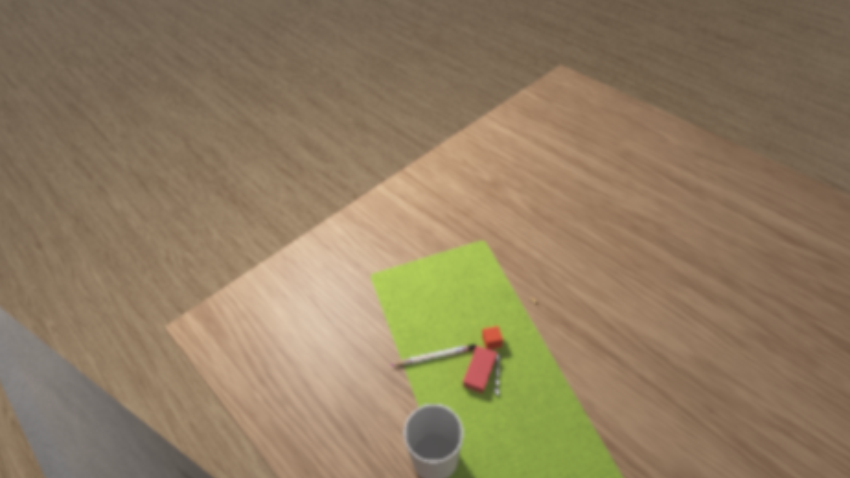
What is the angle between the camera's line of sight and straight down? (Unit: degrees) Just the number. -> 41
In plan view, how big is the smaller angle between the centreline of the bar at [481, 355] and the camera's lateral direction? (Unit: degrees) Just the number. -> 67
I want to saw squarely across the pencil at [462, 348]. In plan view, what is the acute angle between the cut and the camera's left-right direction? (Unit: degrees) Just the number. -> 79
